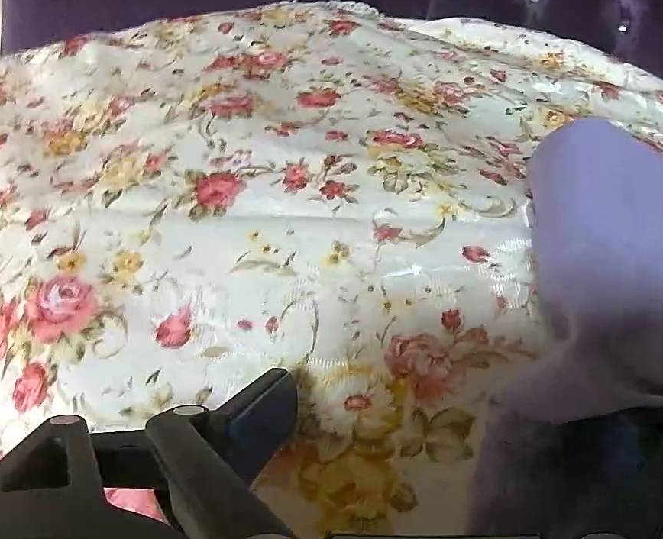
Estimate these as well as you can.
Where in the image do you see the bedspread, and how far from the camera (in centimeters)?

(212, 200), 21 cm

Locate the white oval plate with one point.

I can't answer that: there isn't a white oval plate in the photo.

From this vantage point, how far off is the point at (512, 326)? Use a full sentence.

The point at (512, 326) has a depth from the camera of 17 cm.

